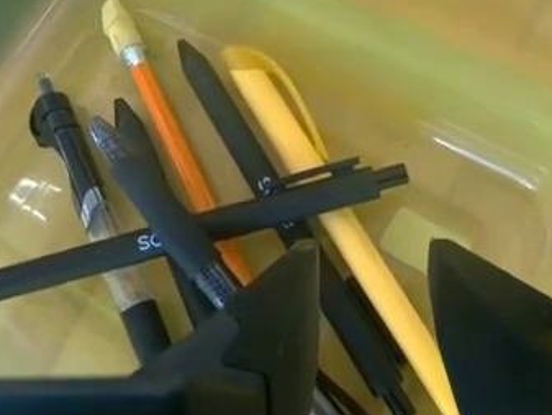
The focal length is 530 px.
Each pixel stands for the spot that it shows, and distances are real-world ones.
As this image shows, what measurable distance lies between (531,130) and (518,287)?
7.6 cm

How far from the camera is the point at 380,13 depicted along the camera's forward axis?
0.611ft

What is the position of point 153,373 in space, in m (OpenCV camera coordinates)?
(-0.013, 0.018, 0.061)

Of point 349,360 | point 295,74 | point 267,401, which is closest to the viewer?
point 267,401

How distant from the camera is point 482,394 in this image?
0.258 feet

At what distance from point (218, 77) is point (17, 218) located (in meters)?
0.088

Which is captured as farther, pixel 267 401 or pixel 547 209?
pixel 547 209

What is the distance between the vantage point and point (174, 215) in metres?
0.163

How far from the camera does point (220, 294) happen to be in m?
0.151

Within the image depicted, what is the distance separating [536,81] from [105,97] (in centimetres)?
15.1

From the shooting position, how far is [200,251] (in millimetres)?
157

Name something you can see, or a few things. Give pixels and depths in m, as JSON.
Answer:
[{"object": "orange pencil", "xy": [159, 109], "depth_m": 0.185}, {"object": "yellow pen", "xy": [375, 279], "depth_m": 0.154}]

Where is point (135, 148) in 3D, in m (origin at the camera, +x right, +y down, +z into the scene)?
(-0.045, -0.019, 0.175)

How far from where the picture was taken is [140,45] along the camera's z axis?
19.4cm

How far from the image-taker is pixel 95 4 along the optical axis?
0.206 meters

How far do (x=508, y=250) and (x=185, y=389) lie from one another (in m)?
0.143

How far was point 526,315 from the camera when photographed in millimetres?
70

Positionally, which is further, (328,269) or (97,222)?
(97,222)
